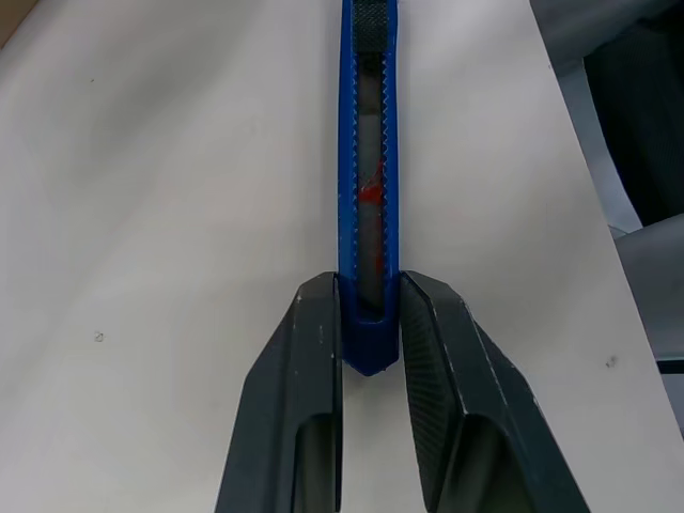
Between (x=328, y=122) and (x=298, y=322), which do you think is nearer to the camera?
(x=298, y=322)

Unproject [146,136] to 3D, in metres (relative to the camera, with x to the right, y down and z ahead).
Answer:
(-0.055, -0.034, 0.118)

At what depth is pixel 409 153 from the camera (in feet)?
0.362

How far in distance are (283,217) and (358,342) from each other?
0.117ft

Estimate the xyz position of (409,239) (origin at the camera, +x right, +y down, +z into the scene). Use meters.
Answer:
(0.017, -0.005, 0.104)

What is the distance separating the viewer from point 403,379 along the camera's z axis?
96 mm

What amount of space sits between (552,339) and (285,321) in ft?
0.215

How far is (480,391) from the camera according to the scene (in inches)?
2.42

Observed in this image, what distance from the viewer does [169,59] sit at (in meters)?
0.123

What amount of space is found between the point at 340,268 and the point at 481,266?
34mm

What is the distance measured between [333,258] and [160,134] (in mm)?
62

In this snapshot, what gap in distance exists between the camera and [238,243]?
106 mm

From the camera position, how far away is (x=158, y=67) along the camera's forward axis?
0.123 m

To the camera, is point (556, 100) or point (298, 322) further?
point (556, 100)

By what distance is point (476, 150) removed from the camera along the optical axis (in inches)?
4.32

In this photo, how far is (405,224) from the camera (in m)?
0.105

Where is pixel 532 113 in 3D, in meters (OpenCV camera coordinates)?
(0.051, -0.039, 0.113)

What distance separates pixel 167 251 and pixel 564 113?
0.112 m

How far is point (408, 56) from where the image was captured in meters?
0.118

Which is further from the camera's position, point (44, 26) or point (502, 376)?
point (44, 26)
